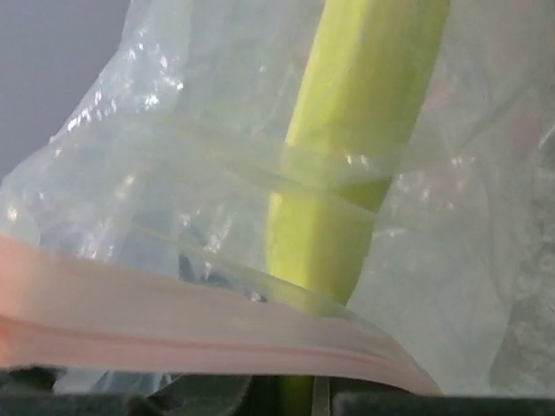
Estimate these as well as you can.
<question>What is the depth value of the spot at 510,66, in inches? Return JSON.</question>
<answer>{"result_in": 8.8}</answer>
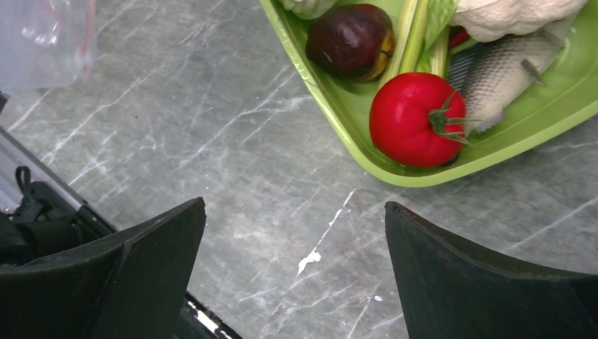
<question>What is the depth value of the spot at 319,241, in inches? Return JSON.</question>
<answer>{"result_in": 13.4}</answer>
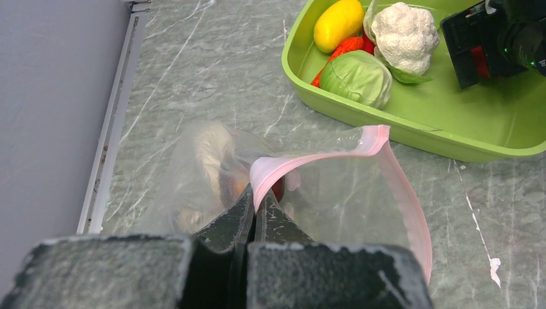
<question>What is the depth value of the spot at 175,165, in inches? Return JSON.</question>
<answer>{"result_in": 16.3}</answer>
